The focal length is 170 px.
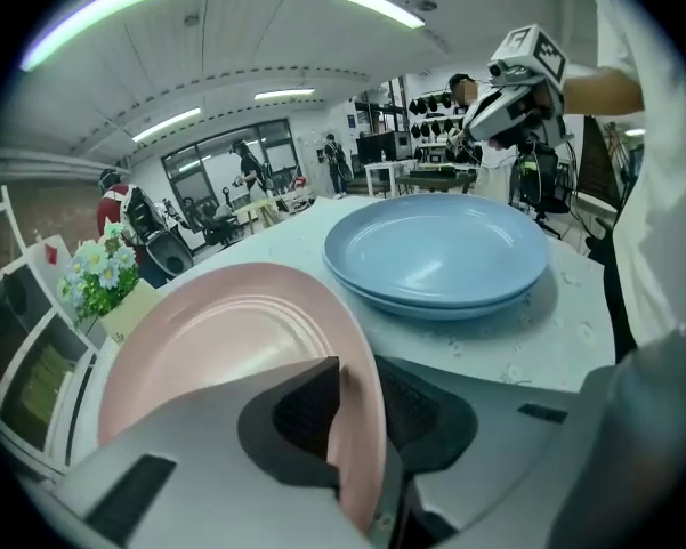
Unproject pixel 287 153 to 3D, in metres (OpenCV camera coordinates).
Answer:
(-1.627, -3.421, 4.210)

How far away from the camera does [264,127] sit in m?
3.554

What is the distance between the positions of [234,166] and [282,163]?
1.306 metres

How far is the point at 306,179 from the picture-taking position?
15.303 ft

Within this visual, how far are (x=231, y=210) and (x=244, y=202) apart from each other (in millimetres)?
919

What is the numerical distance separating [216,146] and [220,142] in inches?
6.32

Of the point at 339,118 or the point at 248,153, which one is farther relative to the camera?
the point at 339,118

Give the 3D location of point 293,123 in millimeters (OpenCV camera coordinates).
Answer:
(-1437, -4213, 3849)

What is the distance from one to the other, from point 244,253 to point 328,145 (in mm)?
4504

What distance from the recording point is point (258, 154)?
381.3cm

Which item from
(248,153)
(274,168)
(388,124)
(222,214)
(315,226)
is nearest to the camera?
(315,226)

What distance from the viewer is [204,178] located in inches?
129.72

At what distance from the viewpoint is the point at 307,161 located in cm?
423.3

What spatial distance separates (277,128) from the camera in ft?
12.291

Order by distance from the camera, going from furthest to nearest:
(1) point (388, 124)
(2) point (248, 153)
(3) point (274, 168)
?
(1) point (388, 124), (3) point (274, 168), (2) point (248, 153)

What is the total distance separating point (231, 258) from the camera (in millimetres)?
370

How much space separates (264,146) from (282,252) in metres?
5.240

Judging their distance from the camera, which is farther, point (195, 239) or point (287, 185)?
point (287, 185)

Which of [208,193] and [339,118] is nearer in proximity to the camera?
[208,193]

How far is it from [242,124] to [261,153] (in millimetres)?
918

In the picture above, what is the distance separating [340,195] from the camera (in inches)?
169.70

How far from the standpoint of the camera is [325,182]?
4539 mm

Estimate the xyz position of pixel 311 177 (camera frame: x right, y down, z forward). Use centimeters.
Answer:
(-93.6, -276.3, 451.4)
